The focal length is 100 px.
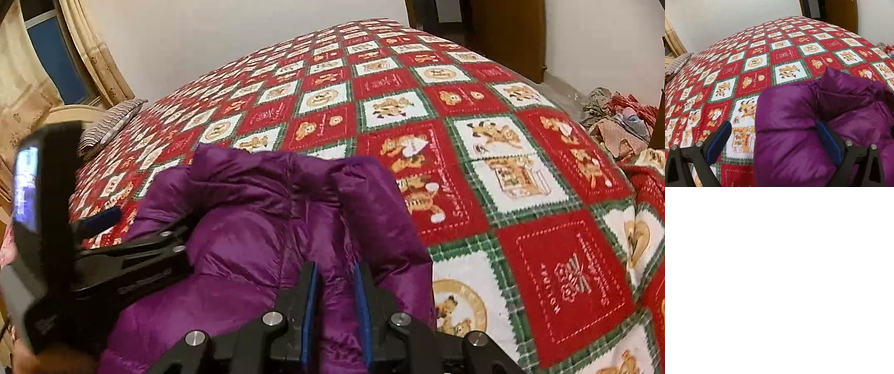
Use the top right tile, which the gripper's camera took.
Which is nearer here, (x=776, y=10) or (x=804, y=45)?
(x=804, y=45)

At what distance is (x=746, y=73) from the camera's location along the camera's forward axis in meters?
0.293

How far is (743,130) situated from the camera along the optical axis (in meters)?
0.168

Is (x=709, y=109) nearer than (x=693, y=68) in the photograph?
Yes

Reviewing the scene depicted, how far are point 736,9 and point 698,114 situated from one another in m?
1.715

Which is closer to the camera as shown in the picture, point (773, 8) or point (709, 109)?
point (709, 109)

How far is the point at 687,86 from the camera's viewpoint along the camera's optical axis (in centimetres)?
35.7

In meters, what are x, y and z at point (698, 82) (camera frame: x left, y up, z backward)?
(0.339, 0.044, -0.341)

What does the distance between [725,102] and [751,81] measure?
86 mm

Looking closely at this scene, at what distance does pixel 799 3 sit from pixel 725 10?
1.319 m

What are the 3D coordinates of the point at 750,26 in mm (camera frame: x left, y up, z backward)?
(473, 1106, -1419)

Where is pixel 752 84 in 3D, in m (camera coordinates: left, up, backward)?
(0.067, 0.022, -0.252)

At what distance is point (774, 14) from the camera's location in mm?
1419

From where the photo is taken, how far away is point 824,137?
0.087 meters

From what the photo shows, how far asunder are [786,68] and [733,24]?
1635 millimetres

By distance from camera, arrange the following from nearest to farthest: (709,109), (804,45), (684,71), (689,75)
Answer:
(709,109)
(804,45)
(689,75)
(684,71)

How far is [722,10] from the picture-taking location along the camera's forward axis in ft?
3.470

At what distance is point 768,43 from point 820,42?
0.225m

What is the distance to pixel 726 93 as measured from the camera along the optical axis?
250 mm

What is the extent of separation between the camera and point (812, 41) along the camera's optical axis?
1.186 ft

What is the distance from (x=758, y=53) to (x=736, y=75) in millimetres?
137

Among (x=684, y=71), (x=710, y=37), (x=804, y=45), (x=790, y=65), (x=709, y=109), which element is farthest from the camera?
(x=710, y=37)

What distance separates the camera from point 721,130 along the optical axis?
83 millimetres
